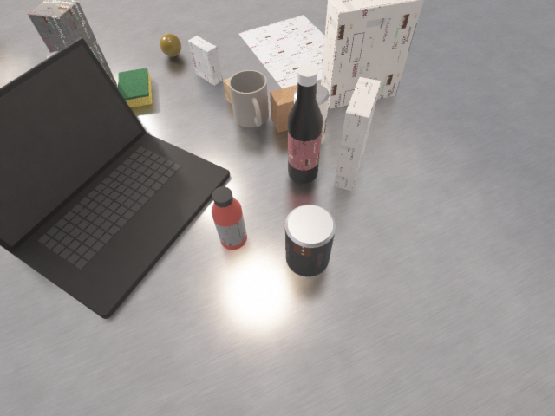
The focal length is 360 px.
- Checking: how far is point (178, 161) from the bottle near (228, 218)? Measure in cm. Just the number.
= 25.0
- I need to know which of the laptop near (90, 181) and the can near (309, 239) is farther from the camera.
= laptop
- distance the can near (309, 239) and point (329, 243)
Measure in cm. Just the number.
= 3.1
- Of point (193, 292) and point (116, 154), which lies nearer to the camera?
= point (193, 292)
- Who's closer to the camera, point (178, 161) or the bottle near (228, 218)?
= bottle near (228, 218)
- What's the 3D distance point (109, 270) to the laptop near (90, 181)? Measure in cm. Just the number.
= 21.1
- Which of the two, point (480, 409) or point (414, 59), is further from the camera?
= point (414, 59)
